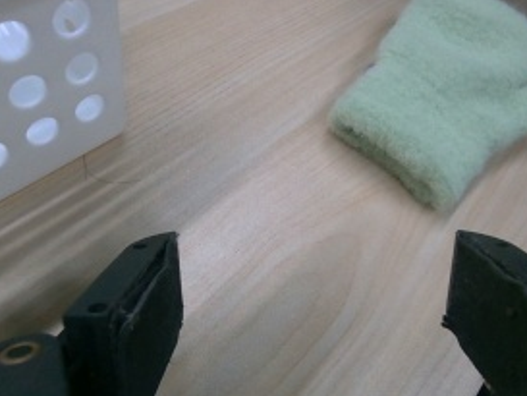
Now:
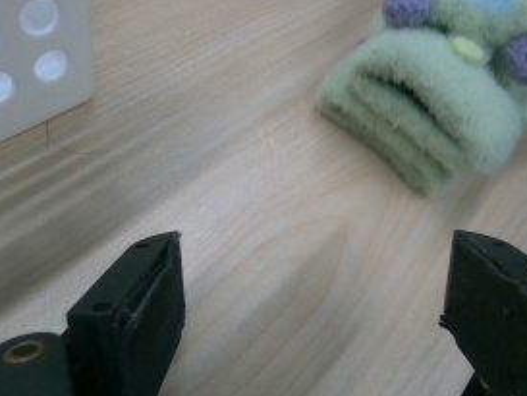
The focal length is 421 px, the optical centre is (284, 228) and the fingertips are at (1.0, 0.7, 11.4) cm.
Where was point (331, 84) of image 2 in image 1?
[341, 107]
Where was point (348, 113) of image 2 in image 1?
[359, 133]
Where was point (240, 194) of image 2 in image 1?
[260, 215]
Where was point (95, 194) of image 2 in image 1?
[129, 220]
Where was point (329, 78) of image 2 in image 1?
[339, 102]
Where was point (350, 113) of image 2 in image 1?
[361, 133]
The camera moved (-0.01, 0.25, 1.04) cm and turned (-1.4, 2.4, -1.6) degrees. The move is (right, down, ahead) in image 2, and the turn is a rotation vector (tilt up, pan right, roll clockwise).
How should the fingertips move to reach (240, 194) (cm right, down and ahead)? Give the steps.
Match in image 1: (260, 215)
Lens distortion: small
With the camera's turn undone = (260, 215) rotated by (1.4, -2.4, 1.6) degrees = (243, 204)
Shift in y = 204 - 194 = 10 px
Pixels from centre = 204 - 228 = -24 px
Depth = (focal length × move down - pixels from centre × move ahead) / shift = (421 × 0.25 - (-24) × 1.04) / 10 = (105.25 - (-24.96)) / 10 = 130.21 / 10 = 13.0 cm
Right of the camera = (x - centre x) × depth / focal length = (240 - 284) × 13.0 / 421 = -1.4 cm
Down from the camera = (y - centre y) × depth / focal length = (194 - 228) × 13.0 / 421 = -1.0 cm
From the fingertips = (right, down, depth) - fingertips = (-1.4, -1.0, 13.0) - (1.0, 0.7, 11.4) = (-2.4, -1.7, 1.6) cm
If I closed now, would that point be between the fingertips? no
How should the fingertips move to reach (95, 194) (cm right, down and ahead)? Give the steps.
Match in image 1: (129, 220)
Lens distortion: small
With the camera's turn undone = (129, 220) rotated by (1.4, -2.4, 1.6) degrees = (109, 205)
Shift in x = 109 - 95 = 14 px
Pixels from centre = 109 - 284 = -175 px
Depth = (focal length × move right - pixels from centre × move ahead) / shift = (421 × (-0.01) - (-175) × 1.04) / 14 = (-4.21 - (-182)) / 14 = 177.79 / 14 = 12.7 cm
Right of the camera = (x - centre x) × depth / focal length = (95 - 284) × 12.7 / 421 = -5.7 cm
Down from the camera = (y - centre y) × depth / focal length = (194 - 228) × 12.7 / 421 = -1.0 cm
From the fingertips = (right, down, depth) - fingertips = (-5.7, -1.0, 12.7) - (1.0, 0.7, 11.4) = (-6.7, -1.7, 1.3) cm
If I closed now, would that point be between the fingertips? no
